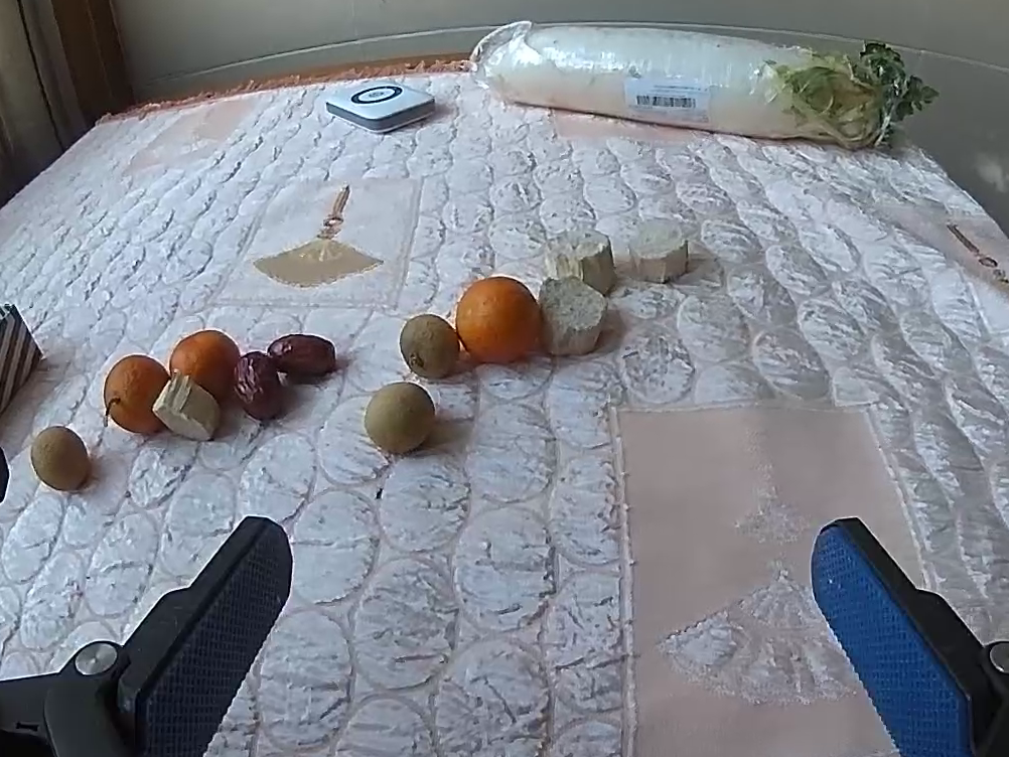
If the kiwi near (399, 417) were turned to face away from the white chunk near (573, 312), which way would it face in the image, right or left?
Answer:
Left.
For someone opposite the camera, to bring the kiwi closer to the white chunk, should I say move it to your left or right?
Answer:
Left.
